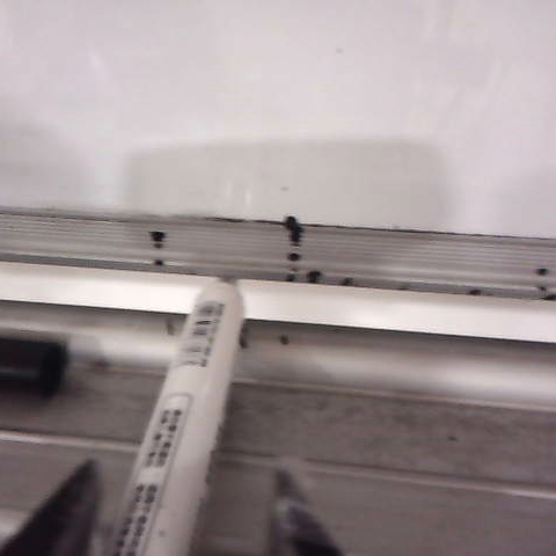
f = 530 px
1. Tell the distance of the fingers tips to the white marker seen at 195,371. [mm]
28 millimeters
